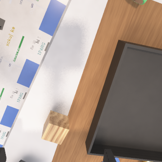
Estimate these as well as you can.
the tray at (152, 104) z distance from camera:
17.6 cm
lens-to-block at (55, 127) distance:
15.2 cm
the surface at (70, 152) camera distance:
19.8 cm
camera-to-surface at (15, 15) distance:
70.3 cm
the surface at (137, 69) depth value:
15.6 cm
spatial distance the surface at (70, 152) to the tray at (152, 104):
11.8 cm
